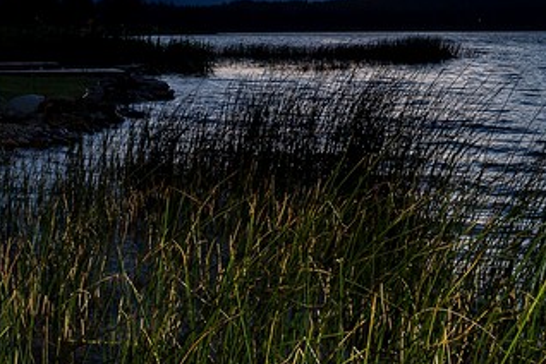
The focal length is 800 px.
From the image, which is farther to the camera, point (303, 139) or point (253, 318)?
point (303, 139)

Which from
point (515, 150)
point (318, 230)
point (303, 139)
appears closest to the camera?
point (318, 230)

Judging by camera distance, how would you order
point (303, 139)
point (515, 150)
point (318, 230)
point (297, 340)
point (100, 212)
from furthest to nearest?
1. point (515, 150)
2. point (303, 139)
3. point (100, 212)
4. point (318, 230)
5. point (297, 340)

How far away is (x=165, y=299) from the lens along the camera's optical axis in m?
4.00

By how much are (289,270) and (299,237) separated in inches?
9.5

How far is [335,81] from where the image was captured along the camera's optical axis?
2734cm

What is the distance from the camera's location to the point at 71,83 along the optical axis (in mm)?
23727

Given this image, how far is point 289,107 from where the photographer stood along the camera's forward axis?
9.74m

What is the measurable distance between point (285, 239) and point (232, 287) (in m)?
1.44

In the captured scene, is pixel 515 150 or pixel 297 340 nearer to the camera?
pixel 297 340

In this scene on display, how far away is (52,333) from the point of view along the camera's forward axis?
465 cm

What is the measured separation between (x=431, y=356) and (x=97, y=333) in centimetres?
199

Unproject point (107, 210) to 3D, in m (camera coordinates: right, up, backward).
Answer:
(-1.30, -0.21, -6.33)

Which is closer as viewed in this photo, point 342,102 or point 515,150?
point 342,102

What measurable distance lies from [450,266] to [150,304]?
176 centimetres

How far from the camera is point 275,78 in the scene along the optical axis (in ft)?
104

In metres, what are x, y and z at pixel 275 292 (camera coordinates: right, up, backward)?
(0.01, -0.47, -3.55)

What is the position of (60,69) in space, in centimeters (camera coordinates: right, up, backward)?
(-755, 402, -2834)

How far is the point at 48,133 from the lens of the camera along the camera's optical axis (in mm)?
14984

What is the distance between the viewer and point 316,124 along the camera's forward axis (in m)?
9.89

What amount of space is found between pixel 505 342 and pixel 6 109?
15540 millimetres

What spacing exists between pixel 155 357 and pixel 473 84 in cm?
2922

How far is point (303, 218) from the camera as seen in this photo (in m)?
4.74
